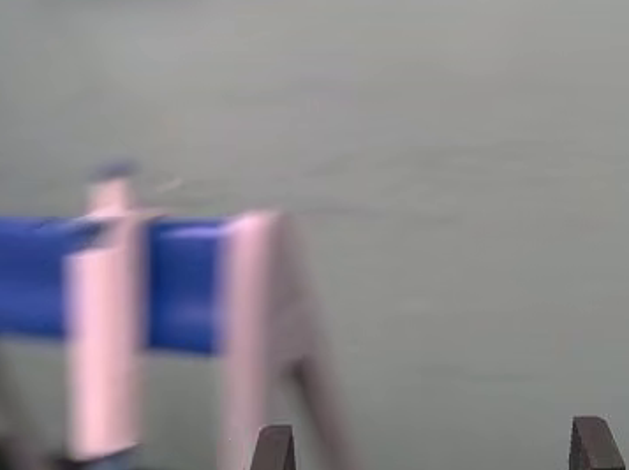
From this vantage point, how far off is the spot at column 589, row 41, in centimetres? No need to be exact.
I'd say 61cm.
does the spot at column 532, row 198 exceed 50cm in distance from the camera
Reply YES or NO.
YES
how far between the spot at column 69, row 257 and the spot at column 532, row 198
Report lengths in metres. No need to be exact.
My estimate is 0.45m.
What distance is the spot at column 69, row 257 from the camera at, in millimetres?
The camera is 404mm from the spot at column 69, row 257.
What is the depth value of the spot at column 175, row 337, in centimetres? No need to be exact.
Close to 37cm.
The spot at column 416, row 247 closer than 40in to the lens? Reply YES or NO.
YES
